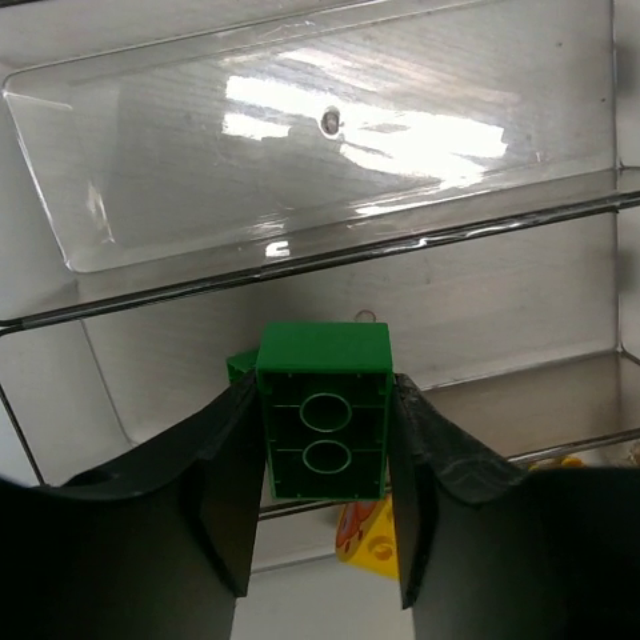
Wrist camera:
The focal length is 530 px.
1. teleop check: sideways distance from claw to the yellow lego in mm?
12mm to the right
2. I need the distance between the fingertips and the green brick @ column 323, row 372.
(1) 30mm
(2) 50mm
(1)
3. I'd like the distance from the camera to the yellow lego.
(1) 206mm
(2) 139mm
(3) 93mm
(1)
